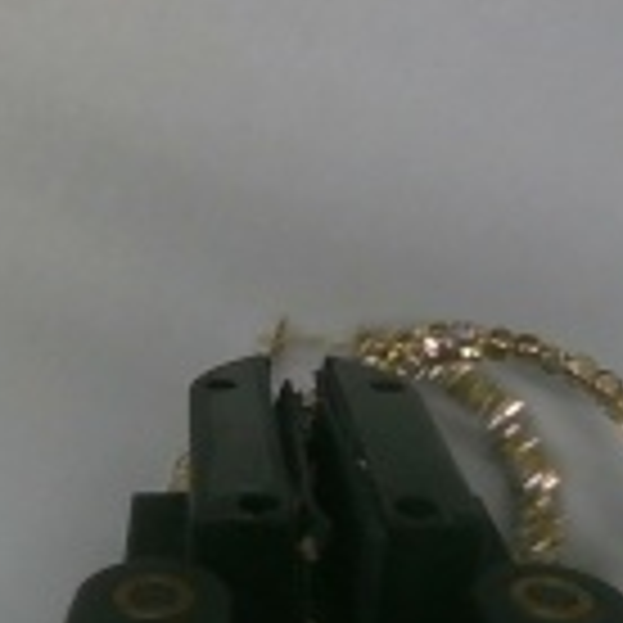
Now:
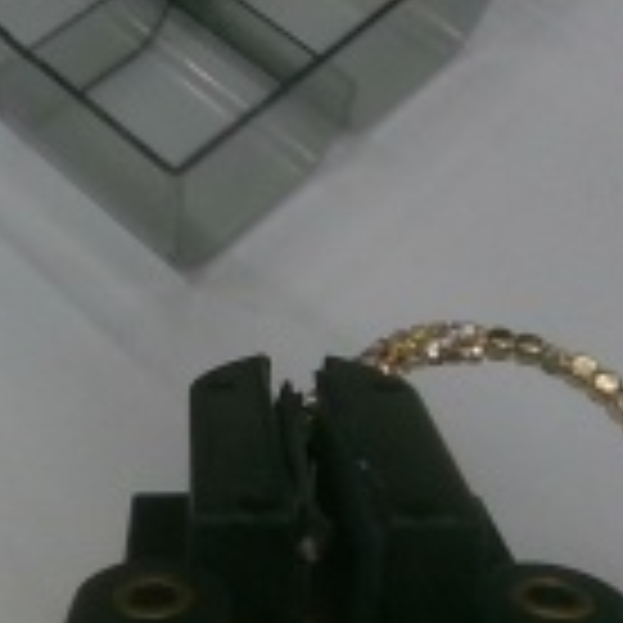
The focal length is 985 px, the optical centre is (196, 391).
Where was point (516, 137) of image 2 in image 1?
out of view
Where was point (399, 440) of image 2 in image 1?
on the gripper
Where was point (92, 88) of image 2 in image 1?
out of view
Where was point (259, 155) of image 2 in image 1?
out of view
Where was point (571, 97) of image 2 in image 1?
out of view
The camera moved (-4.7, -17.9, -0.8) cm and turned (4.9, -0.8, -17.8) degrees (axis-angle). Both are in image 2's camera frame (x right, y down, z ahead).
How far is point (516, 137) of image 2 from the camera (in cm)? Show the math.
In image 1: out of view, so can't triangulate
Depth: about 26.3 cm
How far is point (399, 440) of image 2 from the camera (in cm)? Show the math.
In image 1: it moves with the camera, so can't triangulate
Depth: about 8.8 cm
